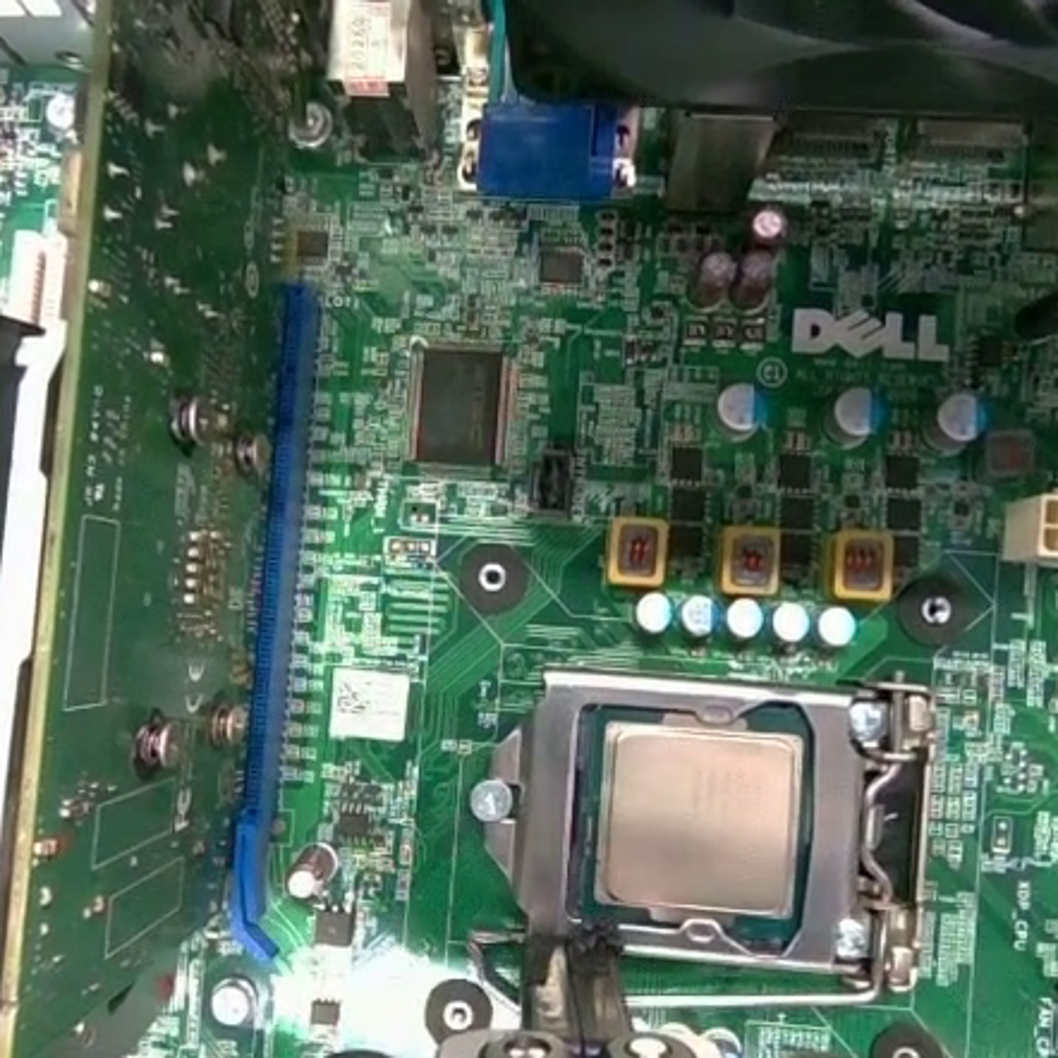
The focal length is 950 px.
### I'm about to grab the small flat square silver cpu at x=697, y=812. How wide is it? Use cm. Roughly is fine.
3 centimeters

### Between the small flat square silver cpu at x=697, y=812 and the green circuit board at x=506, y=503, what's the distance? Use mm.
61 millimeters

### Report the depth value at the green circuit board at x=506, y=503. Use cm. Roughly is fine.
16 centimeters

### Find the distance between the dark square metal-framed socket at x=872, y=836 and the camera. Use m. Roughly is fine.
0.15 meters

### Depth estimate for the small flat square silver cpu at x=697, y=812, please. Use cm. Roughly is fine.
15 centimeters

